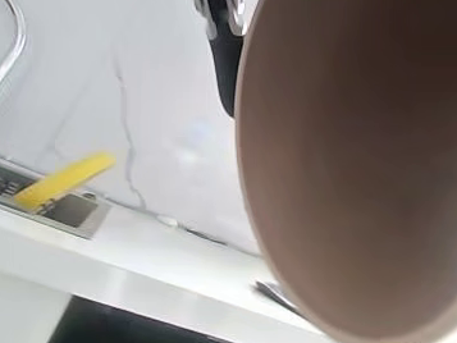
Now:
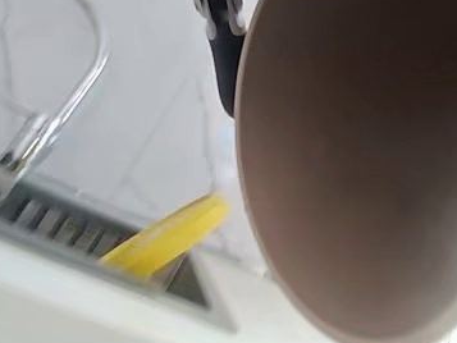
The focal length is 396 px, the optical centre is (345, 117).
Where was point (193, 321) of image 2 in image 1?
[50, 227]
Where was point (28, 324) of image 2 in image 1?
out of view
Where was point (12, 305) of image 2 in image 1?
out of view
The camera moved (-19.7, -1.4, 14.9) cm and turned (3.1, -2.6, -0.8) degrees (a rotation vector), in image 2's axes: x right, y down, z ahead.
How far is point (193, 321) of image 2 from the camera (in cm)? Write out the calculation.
Same point in image 1: (50, 227)
Lens distortion: small
With the camera's turn undone = (50, 227) rotated by (-3.1, 2.6, 0.8) degrees = (71, 243)
Disparity in x = 71 - 193 = -122 px
Pixels from centre = 71 - 345 = -274 px
Depth = (focal length * move right - pixels from centre * move ahead) / disparity = (396 * (-19.7) - (-274) * 14.9) / (-122) = (-7801.2 - (-4082.6)) / (-122) = -3718.6 / (-122) = 30.5 cm
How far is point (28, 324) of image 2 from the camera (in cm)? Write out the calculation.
Same point in image 1: out of view, so can't triangulate
Depth by eye: about 24.5 cm
